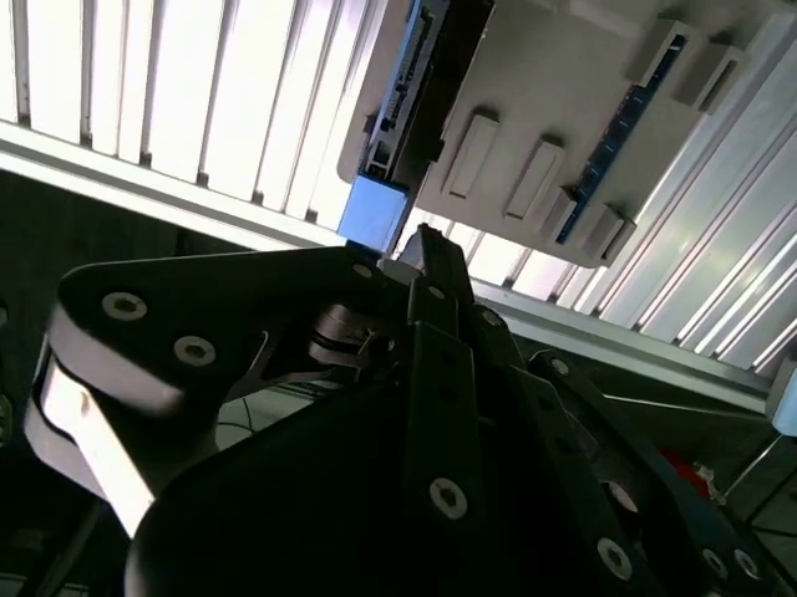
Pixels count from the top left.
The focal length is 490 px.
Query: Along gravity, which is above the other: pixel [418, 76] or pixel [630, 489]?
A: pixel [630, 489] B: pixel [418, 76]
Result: A
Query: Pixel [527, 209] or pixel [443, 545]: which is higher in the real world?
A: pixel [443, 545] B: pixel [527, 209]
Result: A
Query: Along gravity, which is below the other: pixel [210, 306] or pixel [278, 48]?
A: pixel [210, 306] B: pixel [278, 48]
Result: B
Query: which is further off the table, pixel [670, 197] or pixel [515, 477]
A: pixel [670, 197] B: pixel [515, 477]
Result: B
